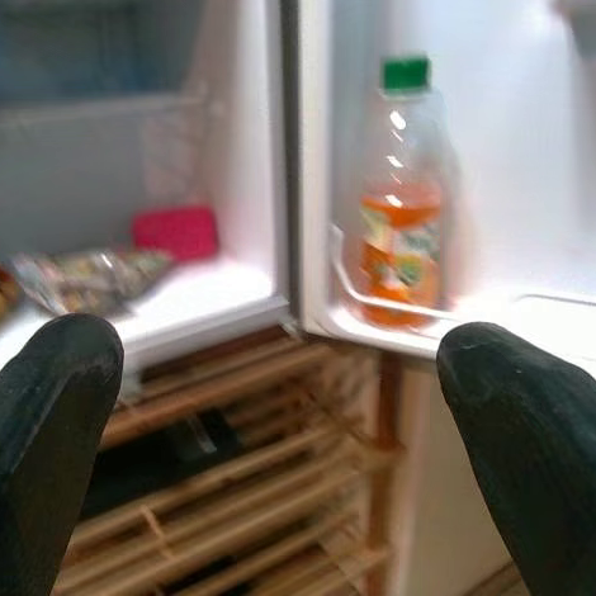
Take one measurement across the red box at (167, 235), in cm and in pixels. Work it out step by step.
Actual size ≈ 9.8 cm
Endpoints: (133, 239), (217, 231)
Size in pixels = √((217 − 133)² + (239 − 231)²) = 84 px
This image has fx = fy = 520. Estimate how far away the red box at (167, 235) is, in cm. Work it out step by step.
Depth = focal length × actual size ÷ size in pixels = 520 × 9.8 ÷ 84 = 60.7 cm
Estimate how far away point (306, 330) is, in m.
0.509
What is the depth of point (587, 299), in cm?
35.8
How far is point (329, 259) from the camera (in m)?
0.385
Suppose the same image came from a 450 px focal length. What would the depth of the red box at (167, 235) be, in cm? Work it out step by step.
Depth = focal length × actual size ÷ size in pixels = 450 × 9.8 ÷ 84 = 52.5 cm
